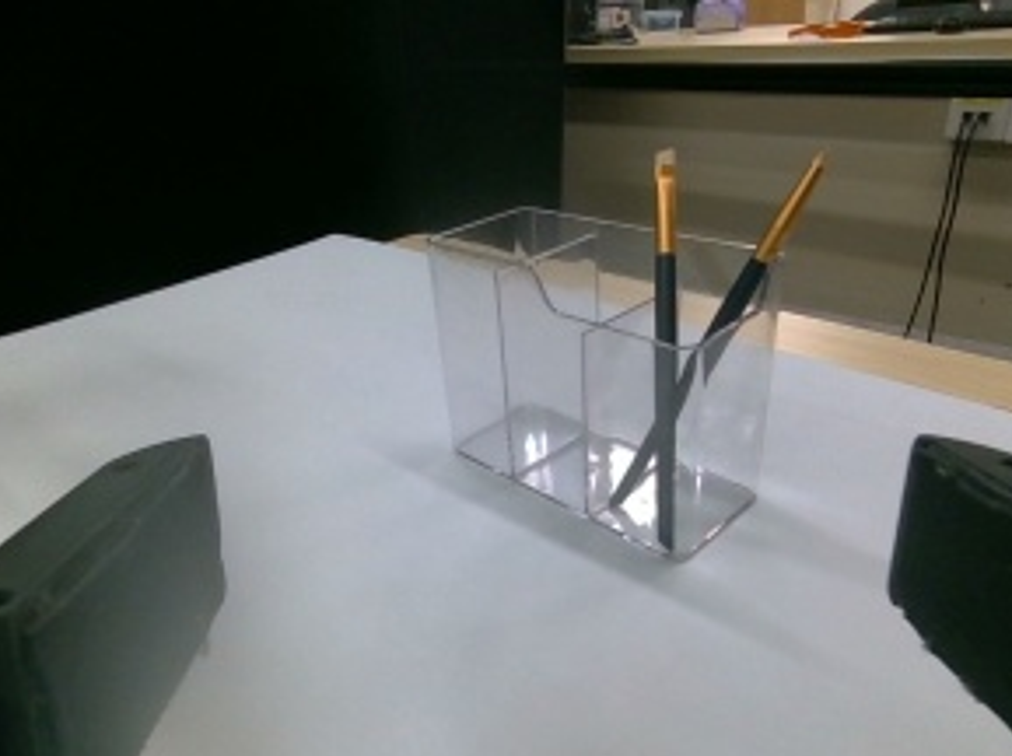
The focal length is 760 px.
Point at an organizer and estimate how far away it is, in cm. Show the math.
Position in the image: (534, 369)
Endpoints: (441, 356), (766, 410)
Apparent size = sqrt((766 - 441)^2 + (410 - 356)^2) = 329 px
True size ≈ 13.4 cm
Depth = focal length * true size / apparent size = 760 * 13.4 / 329 = 31.0 cm
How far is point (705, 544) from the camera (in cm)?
28.6
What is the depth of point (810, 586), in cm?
26.3
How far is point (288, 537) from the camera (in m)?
0.313
